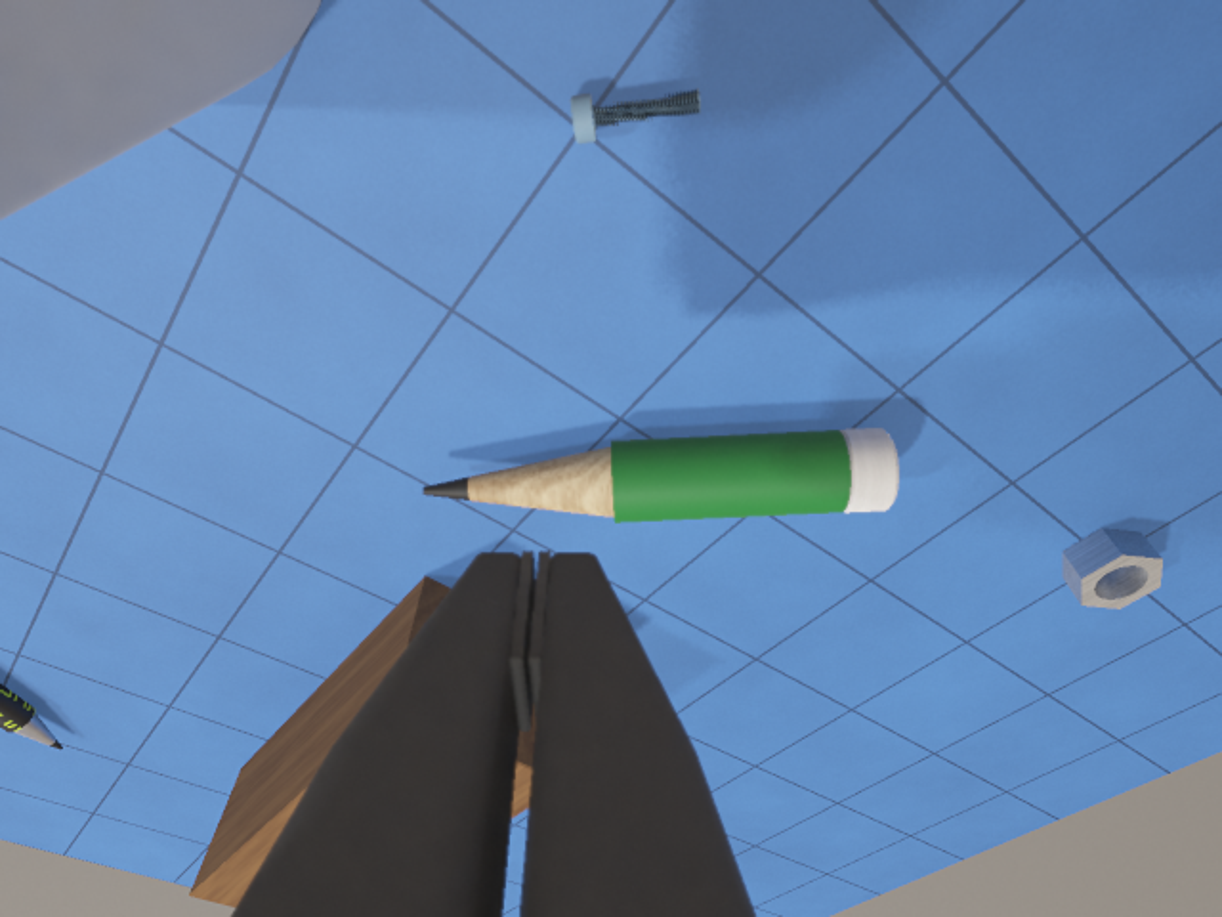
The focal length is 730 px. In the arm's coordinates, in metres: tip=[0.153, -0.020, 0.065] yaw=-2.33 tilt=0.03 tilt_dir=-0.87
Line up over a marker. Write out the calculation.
Marker: at (703, 478)
Spot straight below the gripper: (558, 373)
Offset right in the image ≈ 0.031 m
Offset up in the image ≈ -0.016 m
Image right, in the arm's axes = (cos(yaw), sin(yaw)) = (cos(-2.33), sin(-2.33)) = (-0.688, -0.725)
Image up, in the arm's axes = (-sin(yaw), cos(yaw)) = (0.725, -0.688)
Move = offset right · image right + offset up · image up = 0.031 · (-0.688, -0.725) + (-0.016) · (0.725, -0.688) = (-0.033, -0.011) m
Target = tip + move = (0.153, -0.020) + (-0.033, -0.011) = (0.120, -0.031) m
Length of the move = √((-0.033)² + (-0.011)²) = 0.035 m
Lined up already (within 0.02 m)? 0.035 ≥ 0.02, so no
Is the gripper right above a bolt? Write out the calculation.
Bolt: at (627, 111)
Spot straight below the gripper: (558, 373)
Offset right in the image ≈ 0.014 m
Offset up in the image ≈ 0.055 m
Image right, in the arm's axes = (cos(yaw), sin(yaw)) = (cos(-2.33), sin(-2.33)) = (-0.688, -0.725)
Image up, in the arm's axes = (-sin(yaw), cos(yaw)) = (0.725, -0.688)
Move = offset right · image right + offset up · image up = 0.014 · (-0.688, -0.725) + 0.055 · (0.725, -0.688) = (0.030, -0.048) m
Target = tip + move = (0.153, -0.020) + (0.030, -0.048) = (0.183, -0.068) m
Length of the move = √(0.030² + (-0.048)²) = 0.057 m
Lined up (within 0.02 m)? 0.057 ≥ 0.02, so no
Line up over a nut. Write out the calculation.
Nut: at (1106, 556)
Spot straight below the gripper: (558, 373)
Offset right in the image ≈ 0.139 m
Offset up in the image ≈ -0.049 m
Image right, in the arm's axes = (cos(yaw), sin(yaw)) = (cos(-2.33), sin(-2.33)) = (-0.688, -0.725)
Image up, in the arm's axes = (-sin(yaw), cos(yaw)) = (0.725, -0.688)
Move = offset right · image right + offset up · image up = 0.139 · (-0.688, -0.725) + (-0.049) · (0.725, -0.688) = (-0.131, -0.067) m
Target = tip + move = (0.153, -0.020) + (-0.131, -0.067) = (0.022, -0.087) m
Length of the move = √((-0.131)² + (-0.067)²) = 0.147 m
Lined up already (within 0.02 m)? 0.147 ≥ 0.02, so no
